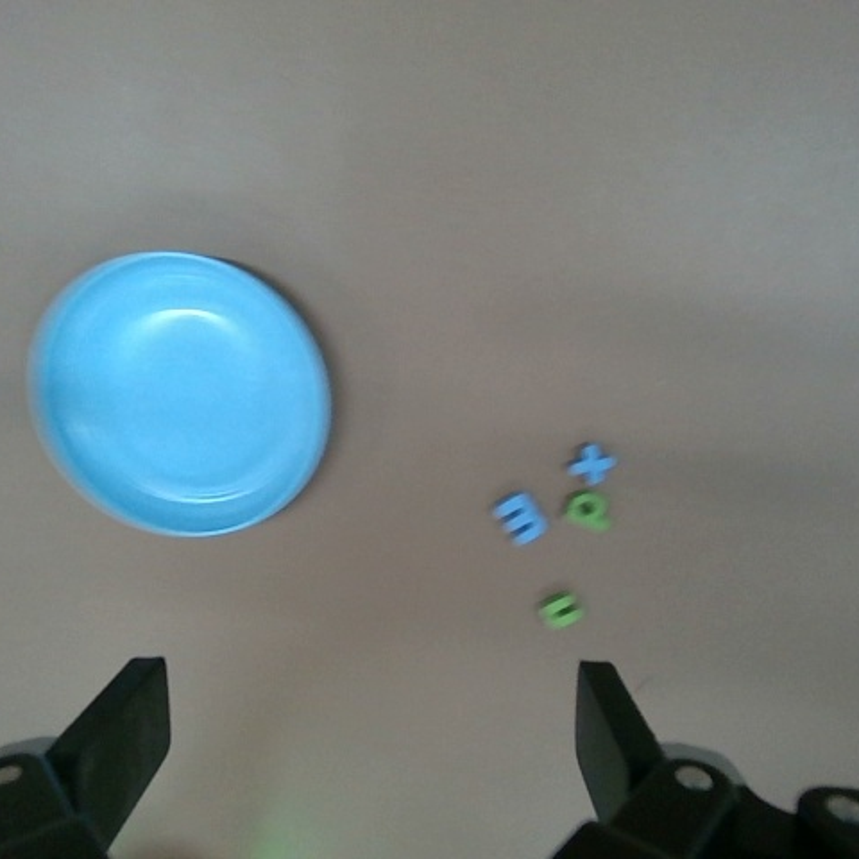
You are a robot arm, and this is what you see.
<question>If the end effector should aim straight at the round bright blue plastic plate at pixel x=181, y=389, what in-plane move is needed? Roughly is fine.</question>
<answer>Shift it 16 centimetres left and 7 centimetres up.</answer>
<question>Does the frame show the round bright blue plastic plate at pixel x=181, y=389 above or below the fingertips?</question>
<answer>The round bright blue plastic plate at pixel x=181, y=389 appears above the fingertips in the frame.</answer>
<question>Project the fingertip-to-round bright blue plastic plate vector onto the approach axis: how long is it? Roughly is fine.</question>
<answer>Approx. 33 centimetres.</answer>
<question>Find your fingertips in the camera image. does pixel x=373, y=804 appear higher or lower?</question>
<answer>Pixel x=373, y=804 is lower in the camera image.</answer>
